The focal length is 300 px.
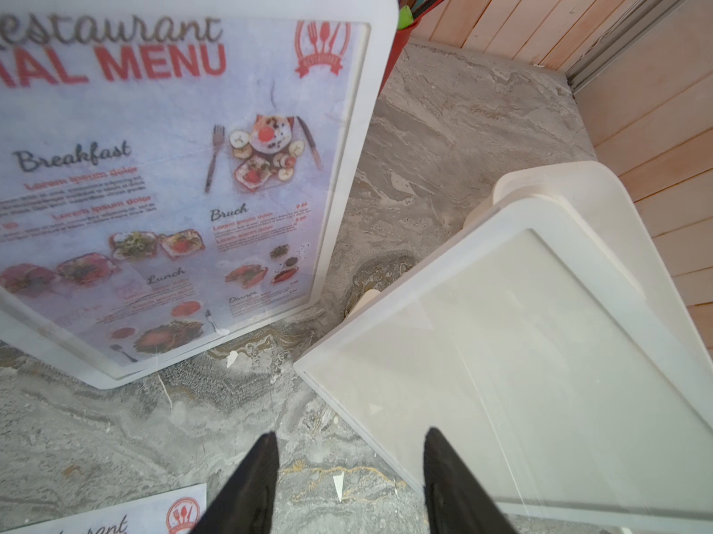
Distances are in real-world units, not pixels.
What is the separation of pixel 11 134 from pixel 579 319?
0.17 metres

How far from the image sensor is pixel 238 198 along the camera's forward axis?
0.13 meters

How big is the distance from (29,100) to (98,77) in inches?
0.64

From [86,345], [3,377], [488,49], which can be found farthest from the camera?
[488,49]

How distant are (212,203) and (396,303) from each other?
0.290 feet

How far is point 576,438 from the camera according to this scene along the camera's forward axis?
0.13 meters

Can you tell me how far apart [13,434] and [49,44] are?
0.783ft

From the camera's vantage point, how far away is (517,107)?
1.588ft

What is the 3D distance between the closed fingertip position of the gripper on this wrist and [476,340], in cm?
6.5

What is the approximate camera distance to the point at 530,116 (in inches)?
19.37

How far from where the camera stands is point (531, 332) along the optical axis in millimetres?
111

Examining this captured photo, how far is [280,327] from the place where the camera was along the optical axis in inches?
10.22

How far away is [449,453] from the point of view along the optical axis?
0.273 ft

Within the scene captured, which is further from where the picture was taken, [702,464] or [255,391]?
[255,391]

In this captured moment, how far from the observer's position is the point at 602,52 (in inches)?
21.96

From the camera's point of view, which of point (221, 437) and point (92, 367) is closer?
point (92, 367)

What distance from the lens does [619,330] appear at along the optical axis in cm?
9.5

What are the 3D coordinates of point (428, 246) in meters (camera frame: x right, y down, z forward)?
(0.081, -0.021, 0.342)

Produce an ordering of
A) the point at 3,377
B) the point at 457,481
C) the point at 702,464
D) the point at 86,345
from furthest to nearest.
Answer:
1. the point at 3,377
2. the point at 86,345
3. the point at 702,464
4. the point at 457,481

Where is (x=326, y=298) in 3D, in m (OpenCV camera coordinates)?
(-0.029, 0.029, 0.282)

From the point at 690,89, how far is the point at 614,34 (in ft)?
0.50

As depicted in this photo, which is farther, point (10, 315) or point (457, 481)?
point (10, 315)

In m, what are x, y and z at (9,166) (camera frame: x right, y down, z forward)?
(-0.095, -0.026, 0.081)

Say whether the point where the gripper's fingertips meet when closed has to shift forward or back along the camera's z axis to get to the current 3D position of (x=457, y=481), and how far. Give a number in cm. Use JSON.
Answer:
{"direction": "back", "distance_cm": 2.3}

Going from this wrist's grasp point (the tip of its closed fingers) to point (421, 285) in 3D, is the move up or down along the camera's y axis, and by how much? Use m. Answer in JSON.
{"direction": "up", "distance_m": 0.045}

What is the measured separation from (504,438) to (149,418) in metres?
0.23

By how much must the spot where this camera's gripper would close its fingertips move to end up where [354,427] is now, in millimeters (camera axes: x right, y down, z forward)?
(-1, 76, 159)
